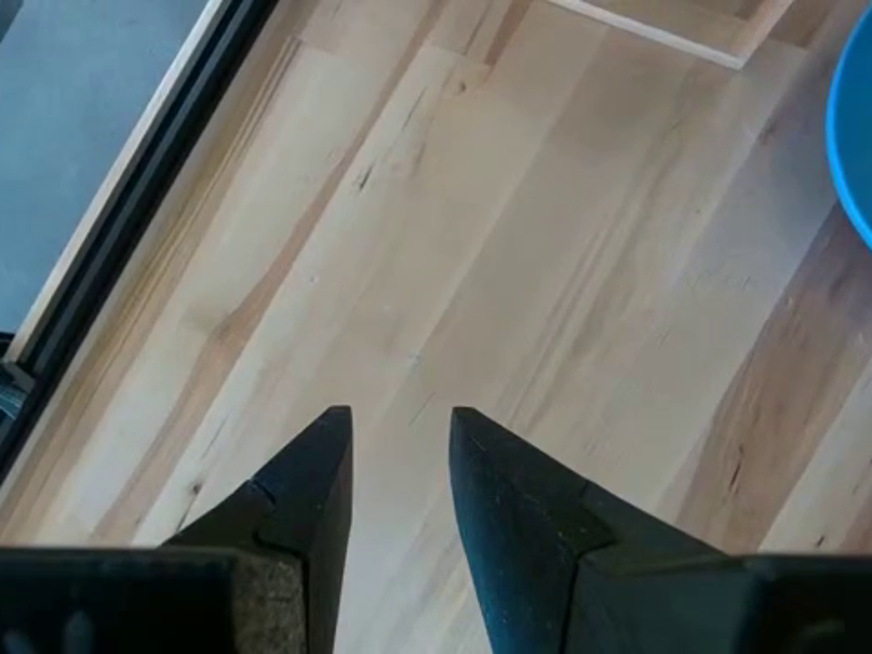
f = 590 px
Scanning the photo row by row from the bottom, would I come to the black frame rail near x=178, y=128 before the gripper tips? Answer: no
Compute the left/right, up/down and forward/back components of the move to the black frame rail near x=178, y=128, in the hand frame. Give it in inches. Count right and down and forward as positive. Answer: -4.5, -2.0, +10.5
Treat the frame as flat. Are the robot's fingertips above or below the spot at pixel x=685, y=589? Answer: above
